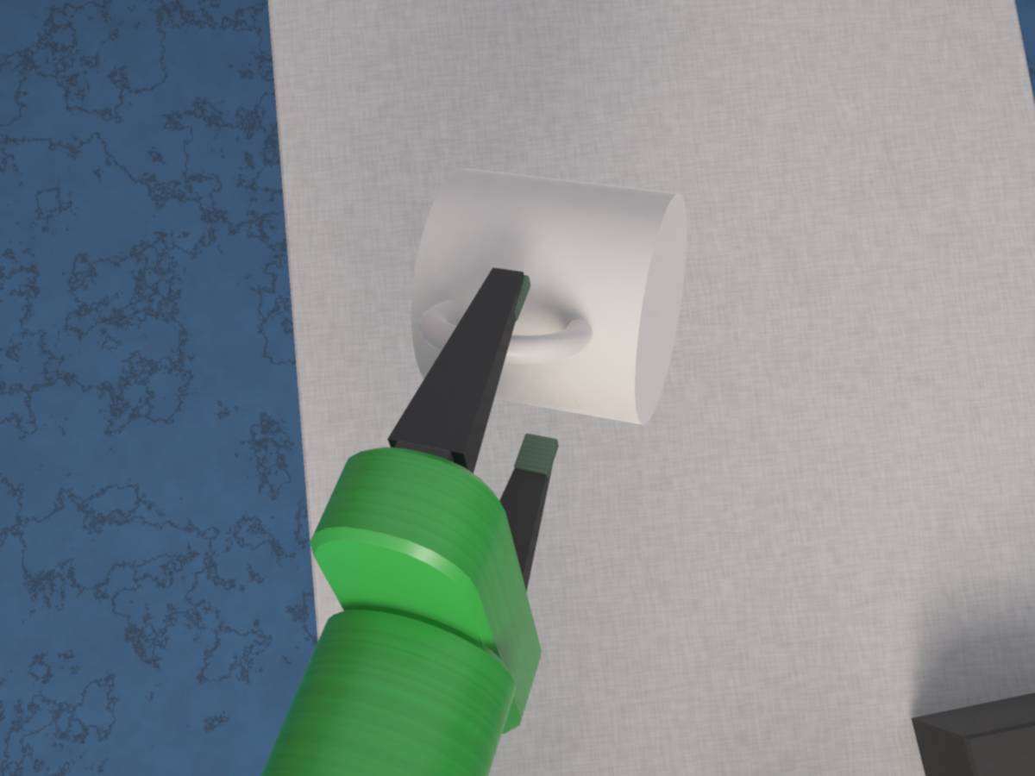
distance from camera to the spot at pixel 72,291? 1584 mm
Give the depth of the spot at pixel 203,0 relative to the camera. 1657 mm
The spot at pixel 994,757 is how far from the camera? 651 mm
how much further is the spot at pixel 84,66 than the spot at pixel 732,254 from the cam 846 mm
